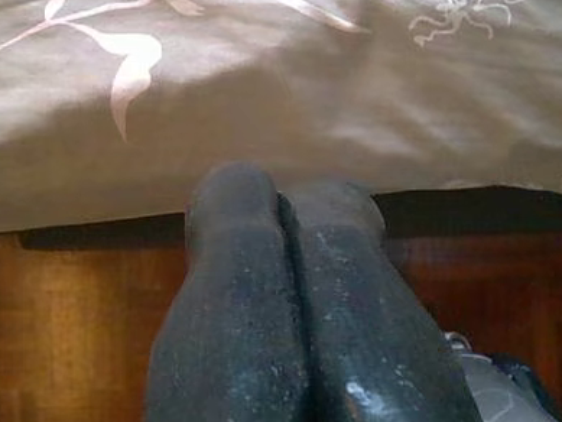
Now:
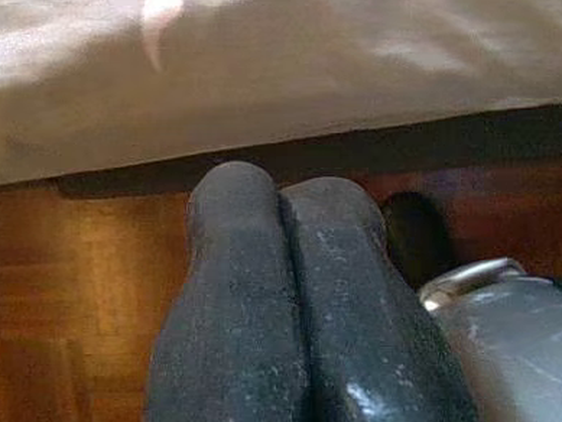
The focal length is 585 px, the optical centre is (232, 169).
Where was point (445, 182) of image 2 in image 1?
[405, 248]
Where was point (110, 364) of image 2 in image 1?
[62, 419]
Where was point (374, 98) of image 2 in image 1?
[331, 175]
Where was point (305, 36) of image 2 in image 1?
[266, 115]
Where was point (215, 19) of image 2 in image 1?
[182, 94]
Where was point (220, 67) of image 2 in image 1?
[184, 138]
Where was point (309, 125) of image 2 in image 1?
hidden
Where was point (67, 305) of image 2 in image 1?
[21, 355]
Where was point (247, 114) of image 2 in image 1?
hidden
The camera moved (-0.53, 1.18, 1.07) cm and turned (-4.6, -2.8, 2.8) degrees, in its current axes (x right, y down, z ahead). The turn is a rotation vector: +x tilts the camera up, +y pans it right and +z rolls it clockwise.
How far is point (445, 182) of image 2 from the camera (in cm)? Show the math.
Match in image 1: (405, 248)
Lens distortion: small
Corrected for the turn = (405, 248) rotated by (4.6, 2.8, -2.8) degrees = (438, 192)
Shift in y = 192 - 182 = 10 px
Pixels from centre = 192 - 169 = 23 px
Depth = (focal length * move down - pixels from centre * move ahead) / shift = (585 * 1.18 - 23 * 1.07) / 10 = (690.3 - 24.61) / 10 = 665.69 / 10 = 66.6 cm
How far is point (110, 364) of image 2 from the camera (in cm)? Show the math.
Match in image 1: (62, 419)
Lens distortion: small
Corrected for the turn = (62, 419) rotated by (4.6, 2.8, -2.8) degrees = (108, 369)
Shift in y = 369 - 364 = 5 px, too small to triangulate
Depth by eye: about 79.9 cm
